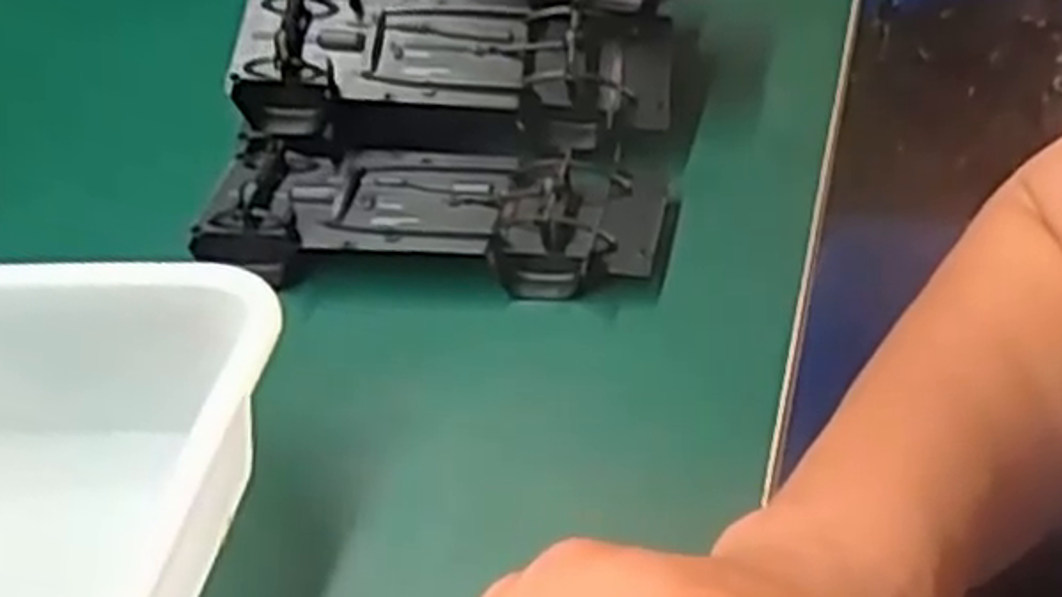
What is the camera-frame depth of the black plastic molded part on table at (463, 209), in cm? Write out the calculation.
Edge pixels: (205, 208), (674, 236)
Actual size across the line of sight ≈ 20.0 cm
Size in the image = √((674 - 205)² + (236 - 208)²) = 470 px
Focal length ≈ 1200 px
Depth = focal length × actual size / size in the image = 1200 × 20.0 / 470 = 51.1 cm
